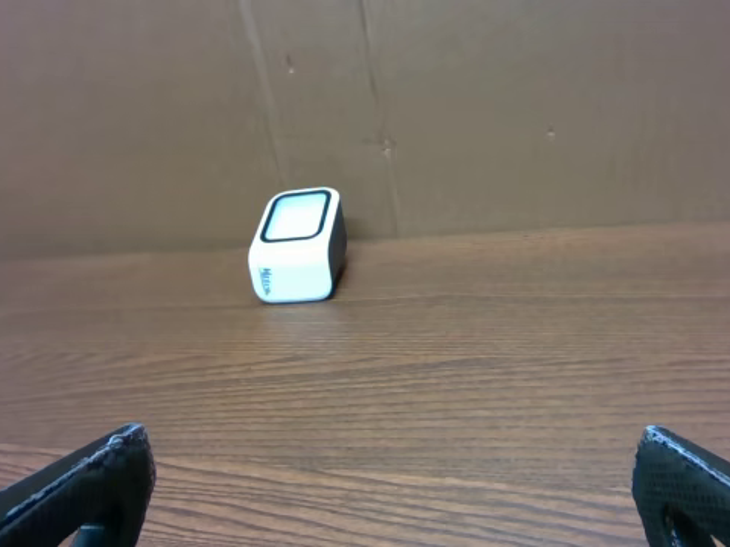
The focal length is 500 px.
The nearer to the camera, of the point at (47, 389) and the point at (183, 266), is the point at (47, 389).
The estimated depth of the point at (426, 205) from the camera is 0.628m.
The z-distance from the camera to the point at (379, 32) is 0.548m.
